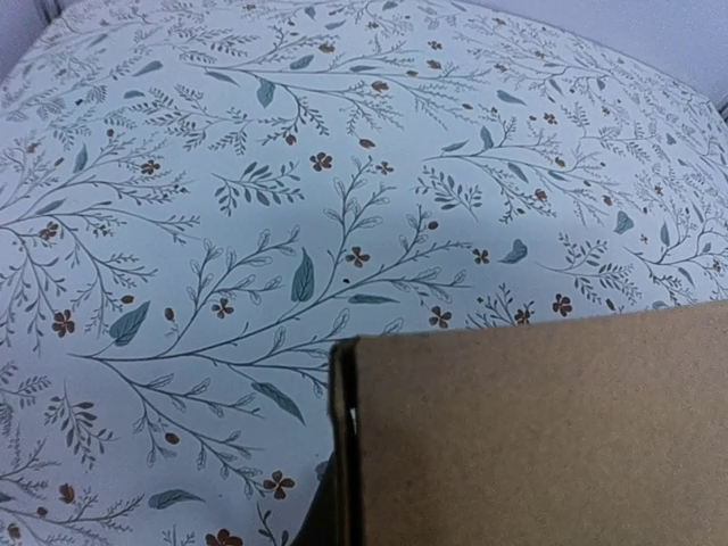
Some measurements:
1. the depth at the surface at <69, 192>?
234 millimetres
2. Estimate the real-world distance between the surface at <166, 427> and the surface at <455, 205>.
234 millimetres
3. which one is more distant the surface at <354, 156> or the surface at <147, 449>
the surface at <354, 156>
4. Between the surface at <166, 427> and the surface at <455, 205>, which is further from where the shot was taken?
the surface at <455, 205>
5. Say how far the surface at <625, 141> is from the surface at <354, 156>.
310 millimetres
6. Distance from the surface at <147, 449> to the surface at <69, 192>?
197 millimetres
7. the surface at <625, 141> vs the surface at <138, 505>, which is further away
the surface at <625, 141>
